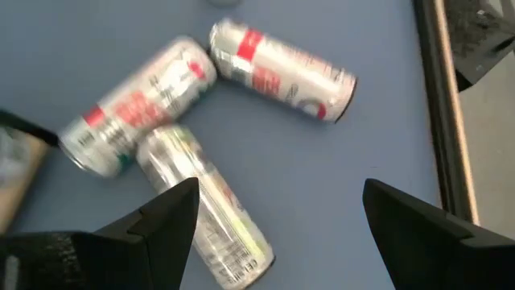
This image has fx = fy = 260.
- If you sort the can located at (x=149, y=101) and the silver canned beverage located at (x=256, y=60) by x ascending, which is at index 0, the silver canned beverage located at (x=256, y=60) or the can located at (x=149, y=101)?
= the can
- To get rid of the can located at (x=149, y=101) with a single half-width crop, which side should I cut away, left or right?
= left
